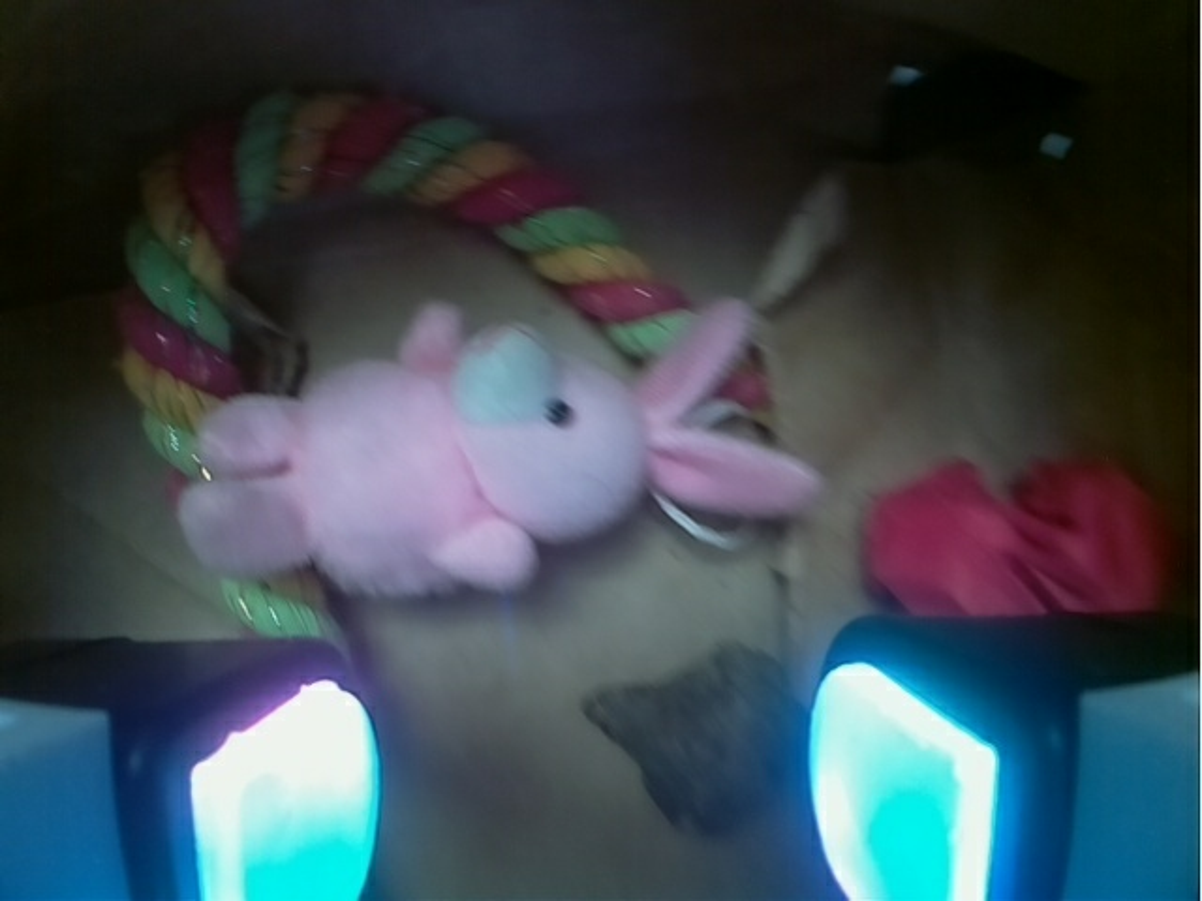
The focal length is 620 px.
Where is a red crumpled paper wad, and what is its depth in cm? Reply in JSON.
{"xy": [1015, 534], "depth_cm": 10.4}
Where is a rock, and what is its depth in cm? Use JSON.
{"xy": [707, 736], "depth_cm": 12.0}
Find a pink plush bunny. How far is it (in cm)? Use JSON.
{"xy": [461, 462], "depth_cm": 10.6}
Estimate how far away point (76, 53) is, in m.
0.093
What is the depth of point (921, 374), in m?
0.138
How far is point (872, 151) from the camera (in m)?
0.140
